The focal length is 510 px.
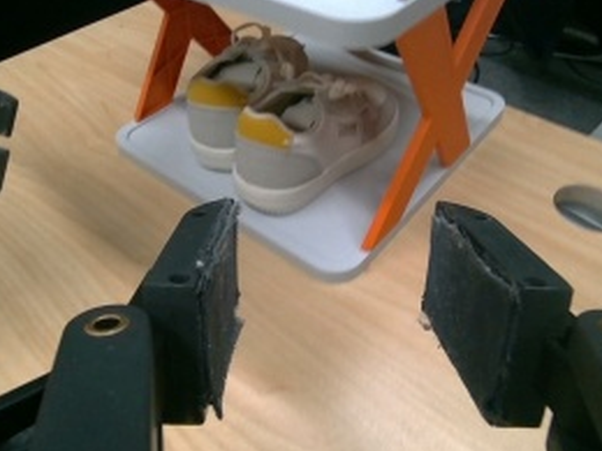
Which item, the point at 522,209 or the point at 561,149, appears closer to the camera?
the point at 522,209

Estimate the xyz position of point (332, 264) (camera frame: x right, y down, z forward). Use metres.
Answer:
(0.020, 0.025, 0.319)

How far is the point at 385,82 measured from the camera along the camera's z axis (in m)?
0.468

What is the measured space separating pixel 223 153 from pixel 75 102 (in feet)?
0.638

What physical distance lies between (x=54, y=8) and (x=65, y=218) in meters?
0.889

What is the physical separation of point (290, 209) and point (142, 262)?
0.349 ft

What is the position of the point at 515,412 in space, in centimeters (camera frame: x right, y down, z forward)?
(3.4, 3.0, 8.0)

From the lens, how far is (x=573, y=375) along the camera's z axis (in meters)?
0.069

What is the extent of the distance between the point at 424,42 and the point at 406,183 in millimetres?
91

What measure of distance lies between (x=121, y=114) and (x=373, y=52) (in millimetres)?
249

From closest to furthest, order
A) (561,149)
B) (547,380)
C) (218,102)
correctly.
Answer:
(547,380) < (218,102) < (561,149)

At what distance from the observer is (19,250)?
1.133 ft

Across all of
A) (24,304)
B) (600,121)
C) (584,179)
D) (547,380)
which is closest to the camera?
(547,380)

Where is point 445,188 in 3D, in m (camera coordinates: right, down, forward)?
(0.110, -0.028, 0.384)

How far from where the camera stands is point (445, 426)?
0.260 meters

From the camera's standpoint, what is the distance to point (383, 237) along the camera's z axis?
328 mm

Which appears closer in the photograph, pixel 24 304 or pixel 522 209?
pixel 24 304

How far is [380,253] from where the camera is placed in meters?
0.341

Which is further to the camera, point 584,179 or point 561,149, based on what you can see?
point 561,149

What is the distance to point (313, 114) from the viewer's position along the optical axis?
332 millimetres

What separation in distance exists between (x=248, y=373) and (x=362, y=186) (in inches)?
6.34

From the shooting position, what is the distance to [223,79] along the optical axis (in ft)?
1.187

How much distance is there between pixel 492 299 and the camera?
0.079 m
